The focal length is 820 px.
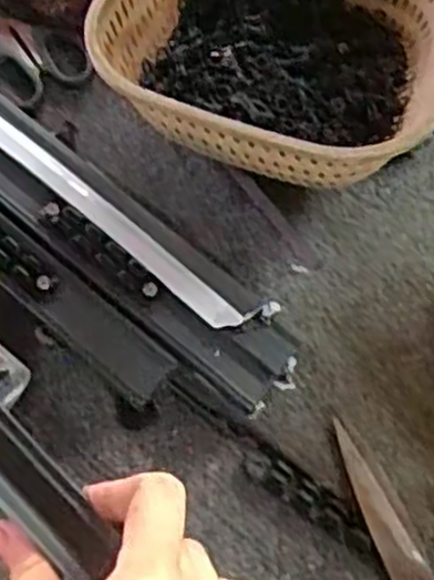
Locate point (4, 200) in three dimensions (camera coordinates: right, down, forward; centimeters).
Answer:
(-11.3, -4.8, 43.6)

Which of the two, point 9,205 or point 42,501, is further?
point 9,205

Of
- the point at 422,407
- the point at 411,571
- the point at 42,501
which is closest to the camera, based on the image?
the point at 42,501

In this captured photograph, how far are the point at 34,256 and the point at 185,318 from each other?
0.084m

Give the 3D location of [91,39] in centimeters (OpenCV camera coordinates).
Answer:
(-6.5, -12.8, 40.9)

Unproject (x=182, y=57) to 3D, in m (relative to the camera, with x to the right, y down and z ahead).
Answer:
(-0.020, -0.134, 0.464)

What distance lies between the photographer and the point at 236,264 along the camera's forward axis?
46.4 centimetres

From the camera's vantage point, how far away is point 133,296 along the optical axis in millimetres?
425

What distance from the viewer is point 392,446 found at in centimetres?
43.8

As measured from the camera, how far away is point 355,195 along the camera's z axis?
1.575 ft

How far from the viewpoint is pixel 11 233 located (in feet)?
1.402

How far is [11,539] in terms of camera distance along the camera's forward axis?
33.6cm

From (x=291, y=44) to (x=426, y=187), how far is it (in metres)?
0.116

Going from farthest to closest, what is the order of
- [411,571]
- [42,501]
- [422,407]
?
1. [422,407]
2. [411,571]
3. [42,501]

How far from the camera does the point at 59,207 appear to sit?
433 millimetres

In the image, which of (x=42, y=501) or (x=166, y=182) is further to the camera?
(x=166, y=182)

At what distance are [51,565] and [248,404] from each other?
129 millimetres

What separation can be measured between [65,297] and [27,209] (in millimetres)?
52

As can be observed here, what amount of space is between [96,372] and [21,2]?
0.241 m

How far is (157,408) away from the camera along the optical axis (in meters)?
0.425

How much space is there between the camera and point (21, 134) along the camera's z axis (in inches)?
17.65

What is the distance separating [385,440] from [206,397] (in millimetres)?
96
